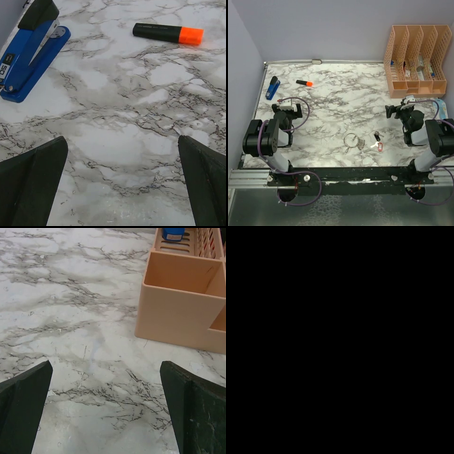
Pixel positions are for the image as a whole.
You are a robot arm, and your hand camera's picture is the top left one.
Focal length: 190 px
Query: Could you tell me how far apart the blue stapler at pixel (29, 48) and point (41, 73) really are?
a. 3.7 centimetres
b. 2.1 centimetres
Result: a.
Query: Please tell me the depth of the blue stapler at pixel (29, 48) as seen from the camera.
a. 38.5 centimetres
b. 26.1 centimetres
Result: b.
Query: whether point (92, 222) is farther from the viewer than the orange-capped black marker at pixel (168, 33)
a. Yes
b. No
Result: b.
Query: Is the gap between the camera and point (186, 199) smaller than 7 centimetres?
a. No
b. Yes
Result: a.
